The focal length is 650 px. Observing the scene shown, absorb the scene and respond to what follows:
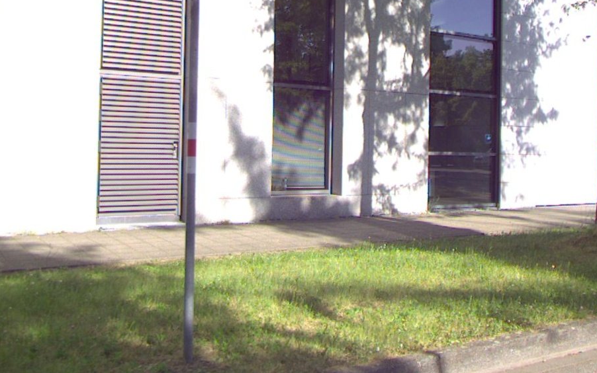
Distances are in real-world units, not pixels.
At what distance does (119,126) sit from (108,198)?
3.53 ft

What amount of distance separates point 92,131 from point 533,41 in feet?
33.3

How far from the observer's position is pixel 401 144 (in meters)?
12.8

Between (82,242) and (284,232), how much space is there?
291cm

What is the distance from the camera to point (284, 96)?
118ft

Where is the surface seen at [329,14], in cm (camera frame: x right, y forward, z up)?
(58, 1208, 312)

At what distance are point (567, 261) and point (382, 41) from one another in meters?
6.21

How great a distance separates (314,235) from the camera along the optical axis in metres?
9.56

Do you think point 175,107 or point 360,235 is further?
point 175,107

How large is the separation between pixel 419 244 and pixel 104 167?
4861 millimetres

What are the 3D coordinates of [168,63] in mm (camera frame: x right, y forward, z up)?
(-2117, 10416, 1913)

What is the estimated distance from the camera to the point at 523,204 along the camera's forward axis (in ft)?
48.3

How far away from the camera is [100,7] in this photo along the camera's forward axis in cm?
975

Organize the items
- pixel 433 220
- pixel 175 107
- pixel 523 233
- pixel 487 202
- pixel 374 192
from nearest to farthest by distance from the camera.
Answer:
pixel 523 233, pixel 175 107, pixel 433 220, pixel 374 192, pixel 487 202

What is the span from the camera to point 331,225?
10.9m

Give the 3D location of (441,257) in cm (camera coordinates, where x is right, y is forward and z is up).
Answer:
(167, 777, -79)

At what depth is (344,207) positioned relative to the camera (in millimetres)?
12154

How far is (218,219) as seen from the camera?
10.8 metres

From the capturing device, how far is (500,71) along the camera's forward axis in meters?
14.2

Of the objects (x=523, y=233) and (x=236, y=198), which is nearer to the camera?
(x=523, y=233)

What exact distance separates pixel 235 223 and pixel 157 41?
310 centimetres

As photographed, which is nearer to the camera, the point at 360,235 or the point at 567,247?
the point at 567,247

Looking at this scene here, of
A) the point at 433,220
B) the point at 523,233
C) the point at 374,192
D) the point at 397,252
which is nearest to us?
the point at 397,252
